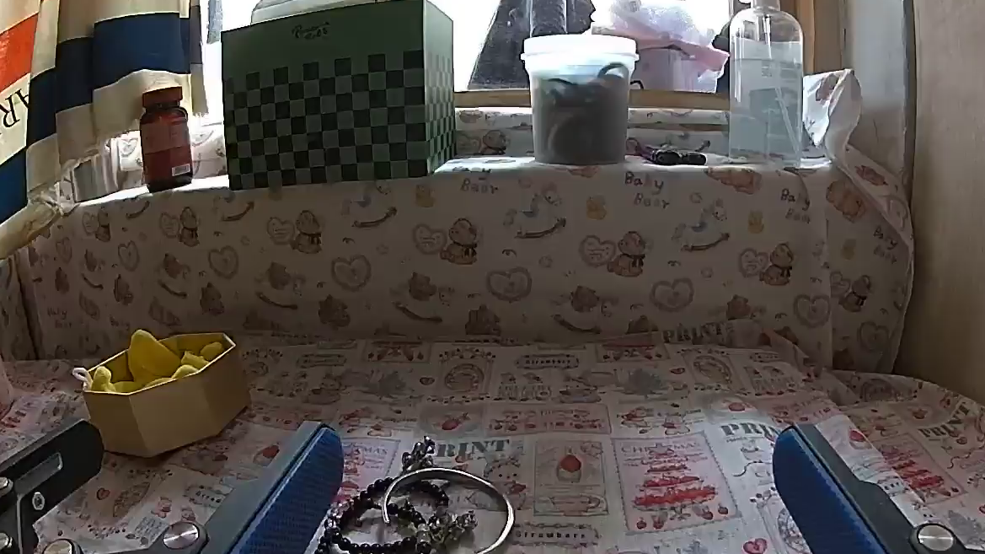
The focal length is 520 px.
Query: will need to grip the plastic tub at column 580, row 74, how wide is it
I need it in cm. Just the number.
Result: 7.8
